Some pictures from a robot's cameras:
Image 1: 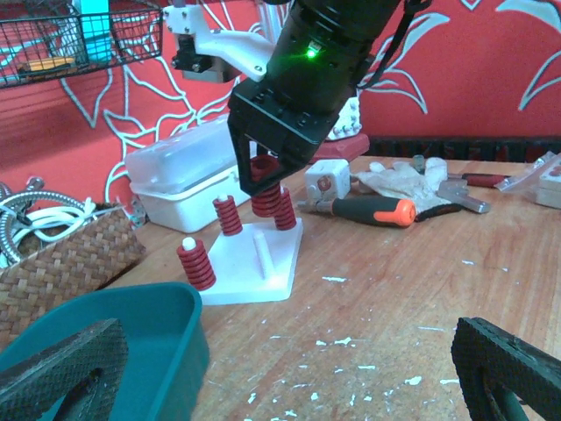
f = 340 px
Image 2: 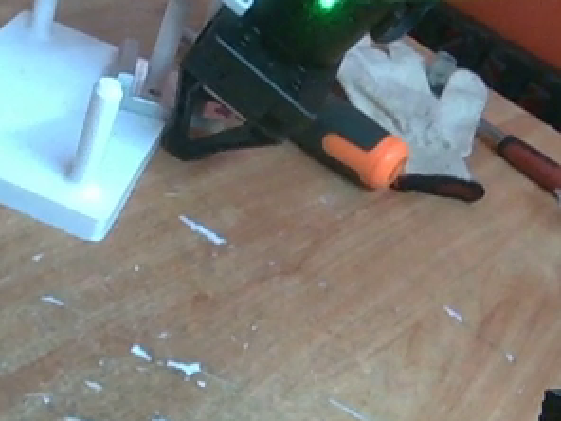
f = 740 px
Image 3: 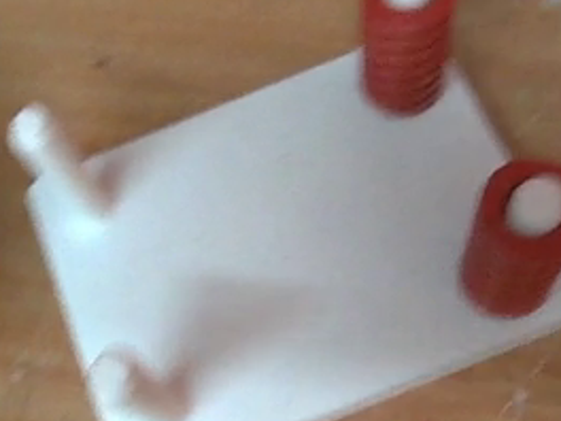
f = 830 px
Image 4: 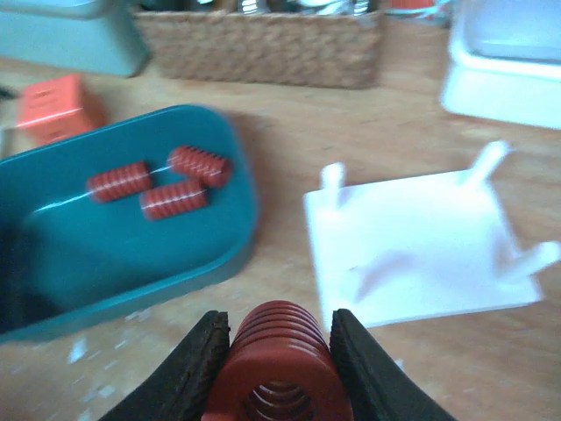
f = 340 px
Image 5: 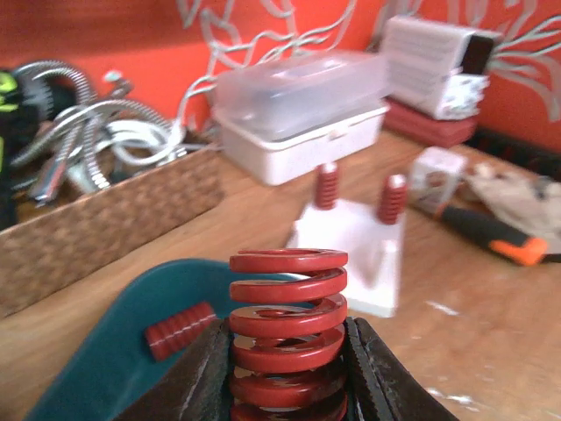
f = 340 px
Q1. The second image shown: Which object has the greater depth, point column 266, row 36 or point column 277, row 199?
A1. Point column 277, row 199

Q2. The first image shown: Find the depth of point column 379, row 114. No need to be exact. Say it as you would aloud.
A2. Seventy-seven centimetres

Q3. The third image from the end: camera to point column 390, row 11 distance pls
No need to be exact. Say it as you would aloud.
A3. Twenty-six centimetres

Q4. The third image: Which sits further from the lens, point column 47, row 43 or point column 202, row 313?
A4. Point column 47, row 43

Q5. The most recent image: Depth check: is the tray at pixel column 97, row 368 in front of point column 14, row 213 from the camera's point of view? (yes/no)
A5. Yes

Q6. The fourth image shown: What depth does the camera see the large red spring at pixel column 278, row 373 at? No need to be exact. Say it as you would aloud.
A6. Eight centimetres

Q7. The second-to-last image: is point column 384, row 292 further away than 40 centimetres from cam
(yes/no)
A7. No

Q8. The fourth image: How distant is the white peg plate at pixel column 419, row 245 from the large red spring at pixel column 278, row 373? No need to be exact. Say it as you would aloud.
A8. Twenty-three centimetres

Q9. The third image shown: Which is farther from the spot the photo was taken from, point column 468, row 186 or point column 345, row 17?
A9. Point column 345, row 17

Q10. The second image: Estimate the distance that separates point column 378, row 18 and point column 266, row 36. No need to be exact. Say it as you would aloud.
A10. Five centimetres

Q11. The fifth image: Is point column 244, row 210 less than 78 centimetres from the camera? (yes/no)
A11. Yes

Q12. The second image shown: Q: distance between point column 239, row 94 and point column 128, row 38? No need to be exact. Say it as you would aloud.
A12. Fifteen centimetres

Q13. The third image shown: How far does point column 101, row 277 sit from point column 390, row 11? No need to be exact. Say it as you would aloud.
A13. Thirteen centimetres

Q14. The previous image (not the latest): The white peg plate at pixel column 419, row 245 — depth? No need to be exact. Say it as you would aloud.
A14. Twenty-eight centimetres

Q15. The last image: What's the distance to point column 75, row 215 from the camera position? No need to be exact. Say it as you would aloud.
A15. Thirty-one centimetres

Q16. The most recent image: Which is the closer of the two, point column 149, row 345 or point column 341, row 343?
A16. Point column 341, row 343

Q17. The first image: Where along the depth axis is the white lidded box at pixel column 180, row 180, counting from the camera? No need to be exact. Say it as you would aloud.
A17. Fifty-two centimetres

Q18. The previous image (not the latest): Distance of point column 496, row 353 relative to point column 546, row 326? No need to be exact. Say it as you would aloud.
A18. Five centimetres

